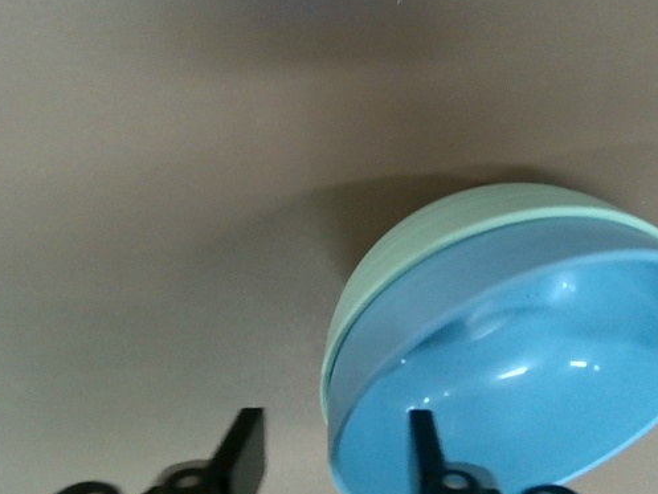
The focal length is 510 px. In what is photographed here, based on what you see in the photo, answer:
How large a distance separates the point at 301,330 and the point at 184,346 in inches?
2.04

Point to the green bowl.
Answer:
[470, 225]

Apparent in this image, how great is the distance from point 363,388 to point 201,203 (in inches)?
3.74

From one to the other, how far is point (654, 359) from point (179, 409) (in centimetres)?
21.1

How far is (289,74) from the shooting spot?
17.1 centimetres

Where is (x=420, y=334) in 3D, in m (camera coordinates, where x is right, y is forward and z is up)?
(0.024, 0.135, -0.023)

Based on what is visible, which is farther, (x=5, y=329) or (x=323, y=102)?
(x=5, y=329)

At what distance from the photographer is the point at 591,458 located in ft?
0.642

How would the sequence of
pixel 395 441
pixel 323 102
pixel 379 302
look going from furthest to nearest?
pixel 395 441 > pixel 323 102 > pixel 379 302

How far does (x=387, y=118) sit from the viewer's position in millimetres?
181

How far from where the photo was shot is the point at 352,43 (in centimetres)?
16.6

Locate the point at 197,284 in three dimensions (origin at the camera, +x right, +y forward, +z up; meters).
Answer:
(-0.053, 0.215, -0.015)

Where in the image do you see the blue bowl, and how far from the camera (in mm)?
[536,372], 212 mm

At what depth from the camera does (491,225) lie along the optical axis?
0.149m

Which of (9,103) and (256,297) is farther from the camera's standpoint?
(256,297)

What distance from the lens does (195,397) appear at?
0.252 metres

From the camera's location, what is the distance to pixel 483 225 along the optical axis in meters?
0.150

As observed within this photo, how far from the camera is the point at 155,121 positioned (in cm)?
17.6

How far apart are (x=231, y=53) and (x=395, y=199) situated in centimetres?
7.9
